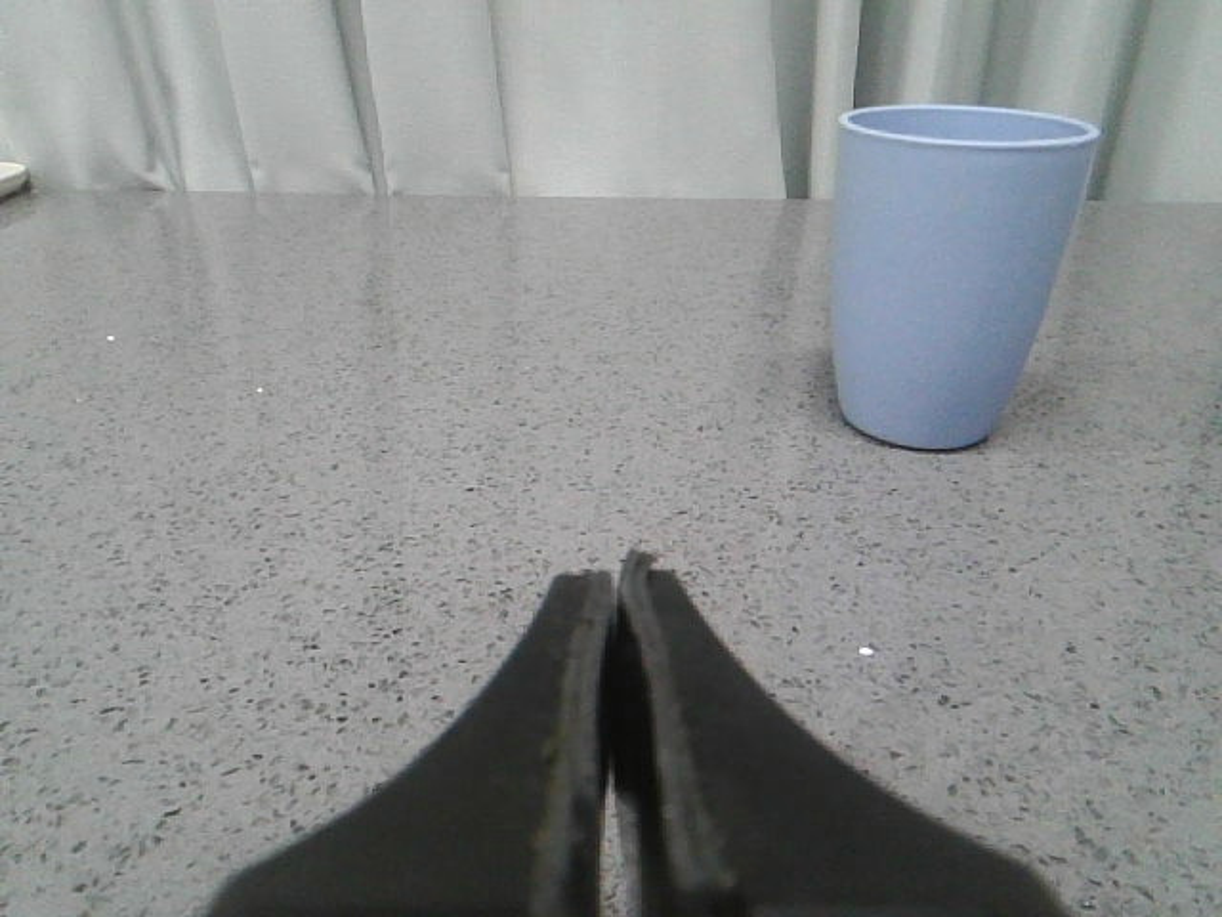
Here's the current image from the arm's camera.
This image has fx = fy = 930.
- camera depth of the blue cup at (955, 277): 0.287 m
